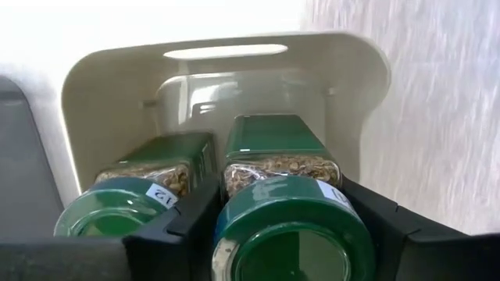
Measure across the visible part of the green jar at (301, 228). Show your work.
Physical size ≈ 4.0 cm
Endpoints: (216, 228), (365, 228)
Apparent size = 365 − 216 = 149 px
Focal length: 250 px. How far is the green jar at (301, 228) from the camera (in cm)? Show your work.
Distance from the camera = focal length × physical size ÷ apparent size = 250 × 4.0 ÷ 149 = 6.7 cm
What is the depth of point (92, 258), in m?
0.036
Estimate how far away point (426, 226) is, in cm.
6.2
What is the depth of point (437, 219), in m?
0.198
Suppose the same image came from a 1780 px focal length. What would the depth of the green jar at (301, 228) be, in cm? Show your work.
Distance from the camera = focal length × physical size ÷ apparent size = 1780 × 4.0 ÷ 149 = 47.8 cm
